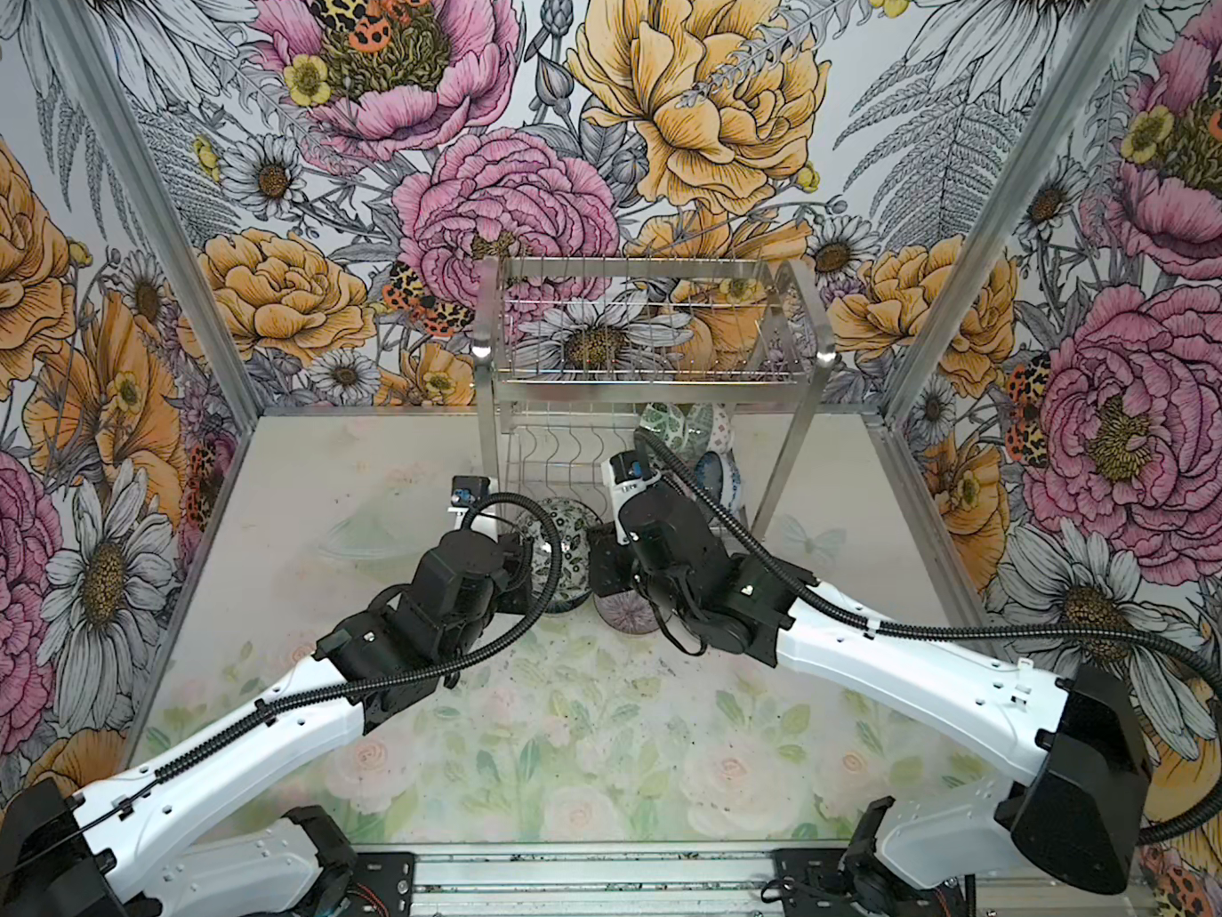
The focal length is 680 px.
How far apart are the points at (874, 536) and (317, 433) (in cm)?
95.1
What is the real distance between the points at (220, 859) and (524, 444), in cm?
73.4
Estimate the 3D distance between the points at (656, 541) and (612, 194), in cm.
59.7
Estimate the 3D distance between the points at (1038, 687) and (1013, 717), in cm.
3.2
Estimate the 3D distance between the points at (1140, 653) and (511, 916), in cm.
77.2
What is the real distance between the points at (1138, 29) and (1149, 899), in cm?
98.6
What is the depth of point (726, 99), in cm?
87.2
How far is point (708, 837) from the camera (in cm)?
79.3
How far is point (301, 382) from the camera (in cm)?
121.6
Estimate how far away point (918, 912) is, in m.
0.734
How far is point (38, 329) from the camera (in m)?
0.743
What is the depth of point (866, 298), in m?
1.104
